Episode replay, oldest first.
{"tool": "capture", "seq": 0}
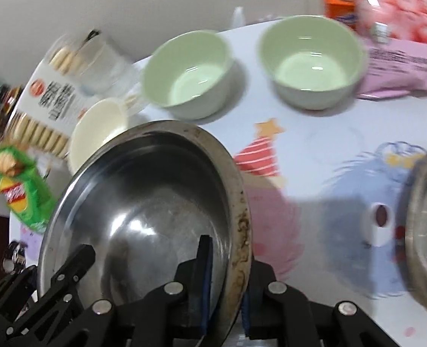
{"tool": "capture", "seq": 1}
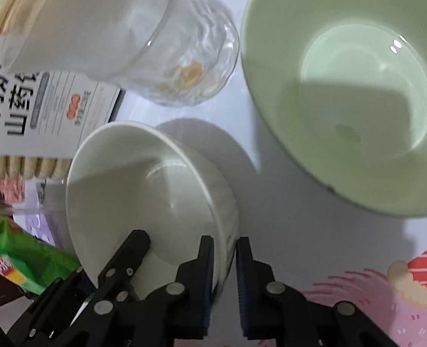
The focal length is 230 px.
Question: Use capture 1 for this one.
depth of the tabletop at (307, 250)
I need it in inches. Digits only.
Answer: 4.8

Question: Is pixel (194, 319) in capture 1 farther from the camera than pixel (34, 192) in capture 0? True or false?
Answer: False.

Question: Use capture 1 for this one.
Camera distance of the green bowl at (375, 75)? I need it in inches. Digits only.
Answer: 3.8

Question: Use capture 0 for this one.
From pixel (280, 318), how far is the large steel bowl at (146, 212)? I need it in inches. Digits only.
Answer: 5.6

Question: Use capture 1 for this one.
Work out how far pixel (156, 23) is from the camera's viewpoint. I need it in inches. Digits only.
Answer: 2.7

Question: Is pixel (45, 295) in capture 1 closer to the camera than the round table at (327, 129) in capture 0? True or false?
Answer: True.

